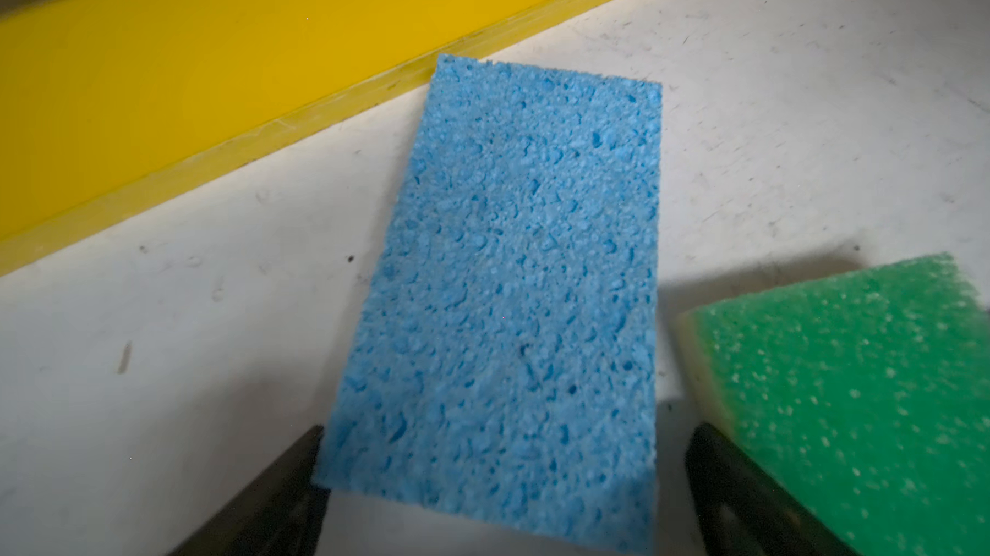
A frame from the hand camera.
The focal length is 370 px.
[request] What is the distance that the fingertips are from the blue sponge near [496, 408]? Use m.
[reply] 0.013 m
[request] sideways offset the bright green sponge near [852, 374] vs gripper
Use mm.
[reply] 80 mm right
